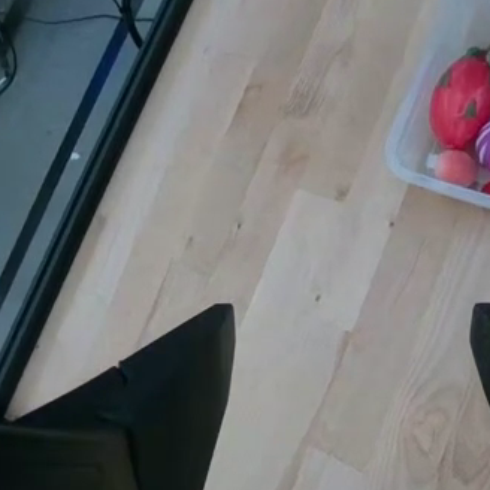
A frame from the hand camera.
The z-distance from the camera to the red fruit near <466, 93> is 0.346 meters.
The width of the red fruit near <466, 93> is 0.061 meters.
